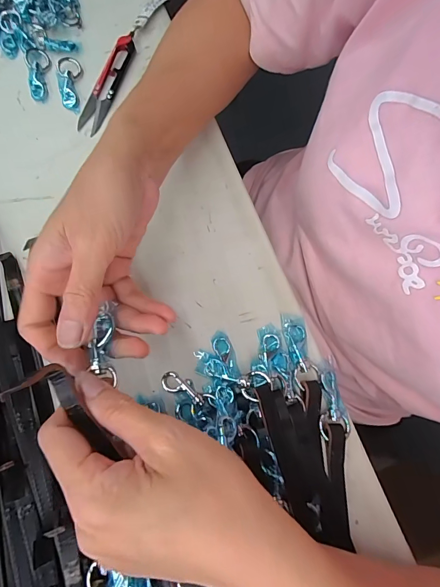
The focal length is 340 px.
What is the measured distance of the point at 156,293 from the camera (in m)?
0.28

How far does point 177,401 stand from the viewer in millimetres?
269

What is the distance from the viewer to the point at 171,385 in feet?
0.89

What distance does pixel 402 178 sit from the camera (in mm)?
216

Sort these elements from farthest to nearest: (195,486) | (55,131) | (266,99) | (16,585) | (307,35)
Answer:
1. (266,99)
2. (55,131)
3. (307,35)
4. (16,585)
5. (195,486)

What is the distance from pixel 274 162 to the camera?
0.44 m

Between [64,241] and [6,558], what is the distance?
215 mm

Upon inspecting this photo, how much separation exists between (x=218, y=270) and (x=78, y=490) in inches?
7.24

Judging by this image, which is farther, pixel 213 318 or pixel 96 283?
pixel 213 318

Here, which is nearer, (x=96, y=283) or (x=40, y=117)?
(x=96, y=283)

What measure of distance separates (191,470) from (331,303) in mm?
206

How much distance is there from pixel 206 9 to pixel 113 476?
1.108ft

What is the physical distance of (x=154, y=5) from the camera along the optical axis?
1.046 ft

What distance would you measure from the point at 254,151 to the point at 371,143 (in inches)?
10.55

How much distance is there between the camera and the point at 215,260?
0.29 metres

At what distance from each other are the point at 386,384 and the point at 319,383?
73mm

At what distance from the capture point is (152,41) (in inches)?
12.57

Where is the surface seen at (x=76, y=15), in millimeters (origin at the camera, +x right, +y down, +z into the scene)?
(-144, -281, 312)

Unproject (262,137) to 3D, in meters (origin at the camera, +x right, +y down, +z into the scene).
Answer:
(0.054, -0.205, 0.444)

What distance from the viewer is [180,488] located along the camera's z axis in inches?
6.12

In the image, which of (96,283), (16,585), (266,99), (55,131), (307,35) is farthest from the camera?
(266,99)

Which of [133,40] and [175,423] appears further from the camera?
[133,40]

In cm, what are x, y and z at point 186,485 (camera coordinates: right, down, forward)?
(-1.6, 8.3, 15.7)
